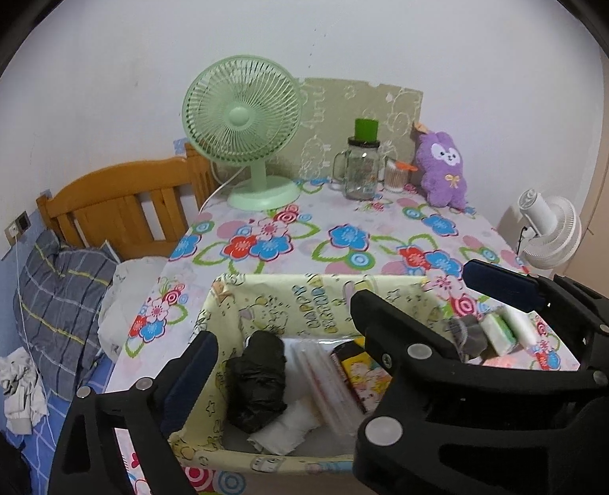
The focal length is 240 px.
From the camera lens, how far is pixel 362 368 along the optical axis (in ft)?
0.654

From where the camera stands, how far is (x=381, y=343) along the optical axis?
0.245ft

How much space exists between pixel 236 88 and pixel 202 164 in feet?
1.013

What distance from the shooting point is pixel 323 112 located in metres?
0.562

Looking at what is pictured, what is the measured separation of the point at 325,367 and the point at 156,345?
214 millimetres

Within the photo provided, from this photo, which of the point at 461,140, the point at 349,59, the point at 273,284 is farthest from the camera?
the point at 461,140

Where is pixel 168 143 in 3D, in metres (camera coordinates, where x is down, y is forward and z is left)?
(-0.306, 0.580, 0.391)

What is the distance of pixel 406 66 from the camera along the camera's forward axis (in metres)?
0.467

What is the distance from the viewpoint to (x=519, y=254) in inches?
24.07

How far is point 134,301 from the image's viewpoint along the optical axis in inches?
15.80

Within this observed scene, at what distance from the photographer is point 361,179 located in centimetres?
52.1

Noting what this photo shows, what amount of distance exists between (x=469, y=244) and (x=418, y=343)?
466mm

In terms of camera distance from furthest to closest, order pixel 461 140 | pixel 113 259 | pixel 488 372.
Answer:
pixel 113 259 → pixel 461 140 → pixel 488 372

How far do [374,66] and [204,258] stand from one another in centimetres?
60.1

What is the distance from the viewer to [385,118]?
563 millimetres

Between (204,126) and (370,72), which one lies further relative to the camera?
(370,72)

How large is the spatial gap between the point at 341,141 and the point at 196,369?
63.7 cm

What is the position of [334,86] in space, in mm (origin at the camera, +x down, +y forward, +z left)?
(-412, 518, -74)

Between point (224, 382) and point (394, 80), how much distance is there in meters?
0.708

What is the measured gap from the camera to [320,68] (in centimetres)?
48.9

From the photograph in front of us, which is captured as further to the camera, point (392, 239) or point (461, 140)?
point (461, 140)

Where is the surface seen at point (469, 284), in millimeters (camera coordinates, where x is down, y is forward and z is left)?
(22, 126, -103)

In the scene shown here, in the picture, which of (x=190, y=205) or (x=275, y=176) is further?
(x=190, y=205)
